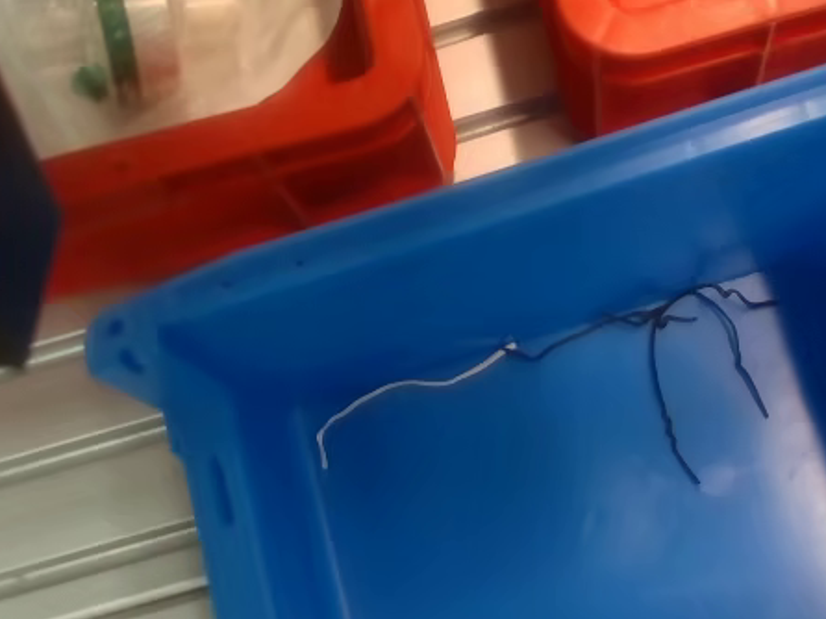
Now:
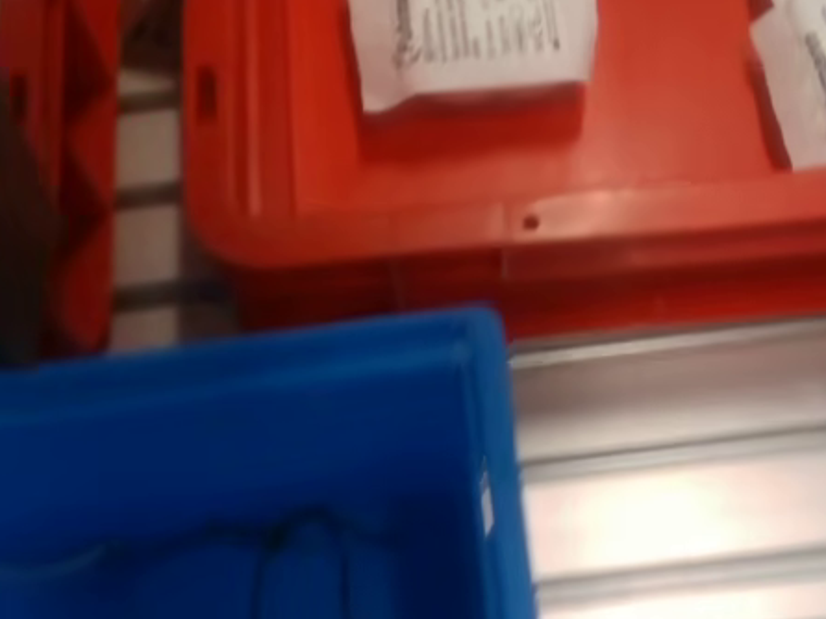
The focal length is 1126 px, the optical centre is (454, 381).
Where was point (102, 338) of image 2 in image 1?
[452, 168]
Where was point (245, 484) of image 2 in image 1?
[654, 265]
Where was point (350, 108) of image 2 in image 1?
out of view
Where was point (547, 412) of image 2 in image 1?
out of view
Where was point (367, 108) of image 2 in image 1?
out of view
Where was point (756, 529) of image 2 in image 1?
out of view
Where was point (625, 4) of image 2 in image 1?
out of view
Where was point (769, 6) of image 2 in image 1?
out of view
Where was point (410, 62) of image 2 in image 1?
out of view
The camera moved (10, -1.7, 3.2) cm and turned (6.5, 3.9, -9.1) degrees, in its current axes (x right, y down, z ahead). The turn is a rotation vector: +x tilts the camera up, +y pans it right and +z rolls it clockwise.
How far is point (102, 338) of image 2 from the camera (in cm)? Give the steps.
Same point in image 1: (452, 168)
Lens distortion: small
Corrected for the turn = (452, 168) rotated by (-6.5, -3.9, 9.1) degrees = (399, 294)
Shift in x = 399 - 102 = 297 px
Pixels from centre = 399 - 454 = -55 px
Depth = (focal length · move right - pixels from centre · move ahead) / shift = (1126 · 10 - (-55) · 3.2) / 297 = (11260 - (-176)) / 297 = 11436 / 297 = 38.5 cm
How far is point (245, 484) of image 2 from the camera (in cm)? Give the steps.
Same point in image 1: (654, 265)
Lens distortion: small
Corrected for the turn = (654, 265) rotated by (-6.5, -3.9, 9.1) degrees = (581, 420)
Shift in x = 581 - 245 = 336 px
Pixels from centre = 581 - 454 = 127 px
Depth = (focal length · move right - pixels from centre · move ahead) / shift = (1126 · 10 - 127 · 3.2) / 336 = (11260 - 406.4) / 336 = 10853.6 / 336 = 32.3 cm
